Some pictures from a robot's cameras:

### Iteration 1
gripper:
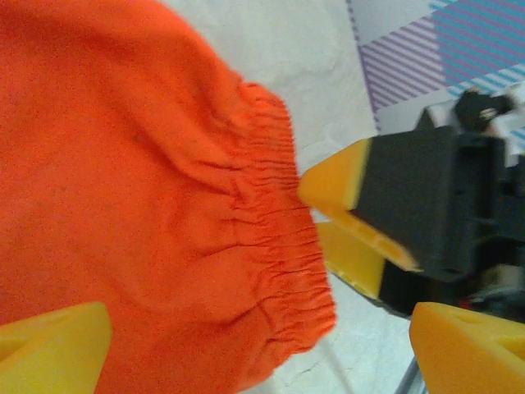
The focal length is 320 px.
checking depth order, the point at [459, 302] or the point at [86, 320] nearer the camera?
the point at [86, 320]


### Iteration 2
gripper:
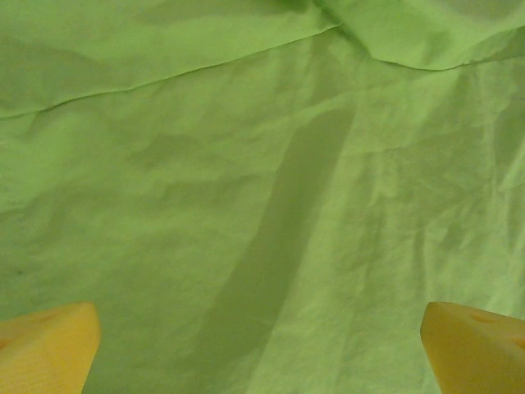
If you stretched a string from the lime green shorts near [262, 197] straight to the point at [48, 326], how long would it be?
11.7 cm

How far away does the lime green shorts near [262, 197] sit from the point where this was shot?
17.5 cm


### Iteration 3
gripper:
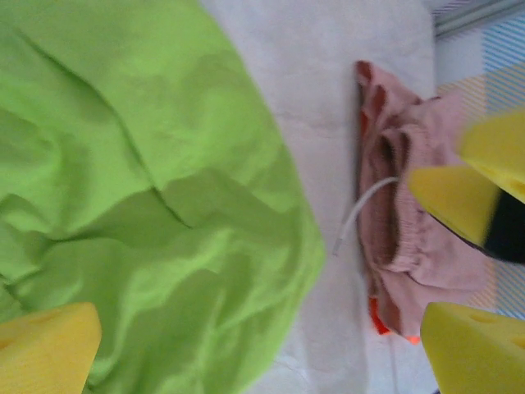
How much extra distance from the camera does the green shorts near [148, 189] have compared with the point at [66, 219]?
2.7 cm

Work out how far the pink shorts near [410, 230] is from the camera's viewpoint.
35.5 cm


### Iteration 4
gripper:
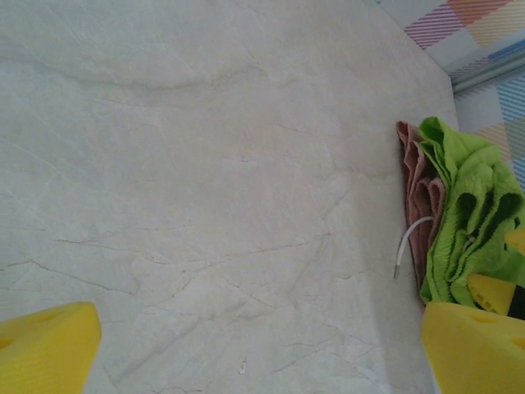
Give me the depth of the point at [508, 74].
68.9 cm

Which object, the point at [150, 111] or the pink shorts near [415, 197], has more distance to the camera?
the pink shorts near [415, 197]

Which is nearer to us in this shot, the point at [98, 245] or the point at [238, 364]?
the point at [98, 245]

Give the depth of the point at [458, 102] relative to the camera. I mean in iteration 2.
22.5 cm

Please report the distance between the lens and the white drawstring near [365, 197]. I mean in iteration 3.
37.1 cm

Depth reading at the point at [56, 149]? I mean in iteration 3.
14.5 cm

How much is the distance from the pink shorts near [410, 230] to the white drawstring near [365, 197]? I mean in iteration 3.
5.9 cm

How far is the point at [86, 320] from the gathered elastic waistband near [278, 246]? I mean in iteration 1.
10.5 cm

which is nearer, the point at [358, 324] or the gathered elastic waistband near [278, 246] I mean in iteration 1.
the gathered elastic waistband near [278, 246]

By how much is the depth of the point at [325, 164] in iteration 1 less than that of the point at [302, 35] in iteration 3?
18.6 cm

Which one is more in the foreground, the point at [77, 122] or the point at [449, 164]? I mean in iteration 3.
the point at [77, 122]

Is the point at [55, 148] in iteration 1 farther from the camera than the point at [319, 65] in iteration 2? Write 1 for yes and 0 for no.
0

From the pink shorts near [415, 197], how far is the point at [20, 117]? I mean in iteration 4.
45.0 cm

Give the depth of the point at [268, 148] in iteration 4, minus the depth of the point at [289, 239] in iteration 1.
13.6 cm

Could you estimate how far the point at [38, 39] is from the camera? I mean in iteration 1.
14.5 cm

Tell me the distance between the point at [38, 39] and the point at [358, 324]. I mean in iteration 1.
33.2 cm

